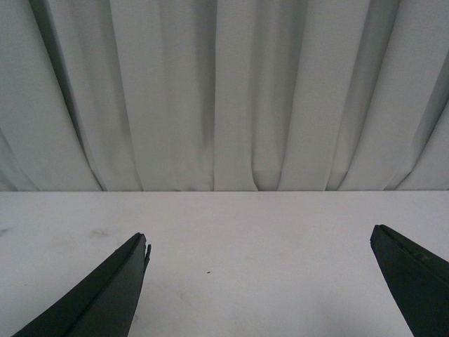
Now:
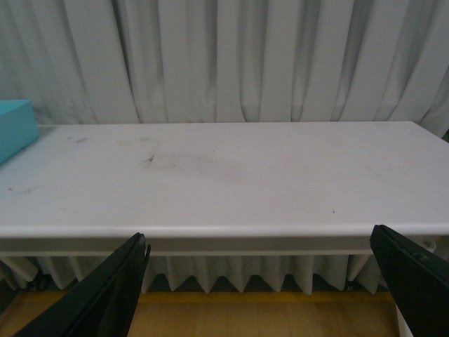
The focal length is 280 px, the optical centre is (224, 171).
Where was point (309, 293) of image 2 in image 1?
hidden
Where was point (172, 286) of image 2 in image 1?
hidden
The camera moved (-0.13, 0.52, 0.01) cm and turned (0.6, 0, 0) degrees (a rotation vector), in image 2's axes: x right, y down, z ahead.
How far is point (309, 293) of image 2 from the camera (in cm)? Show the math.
Match in image 1: hidden, so can't triangulate
Estimated depth ≈ 98.5 cm
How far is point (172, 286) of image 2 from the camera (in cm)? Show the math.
Match in image 1: hidden, so can't triangulate
Estimated depth ≈ 96.5 cm
